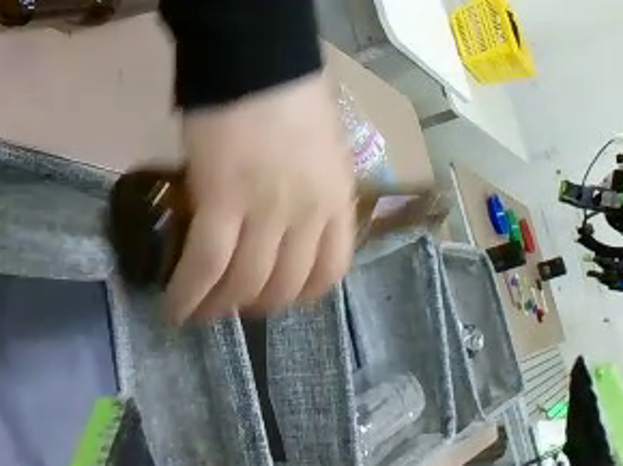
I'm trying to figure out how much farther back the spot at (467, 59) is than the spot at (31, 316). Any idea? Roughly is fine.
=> 201 cm
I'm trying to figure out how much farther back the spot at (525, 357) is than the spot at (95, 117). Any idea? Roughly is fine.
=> 174 cm
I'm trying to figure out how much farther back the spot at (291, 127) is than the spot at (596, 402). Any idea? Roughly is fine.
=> 21 cm
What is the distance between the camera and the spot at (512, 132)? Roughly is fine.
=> 293 cm
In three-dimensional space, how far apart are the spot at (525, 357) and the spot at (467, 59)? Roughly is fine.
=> 96 cm
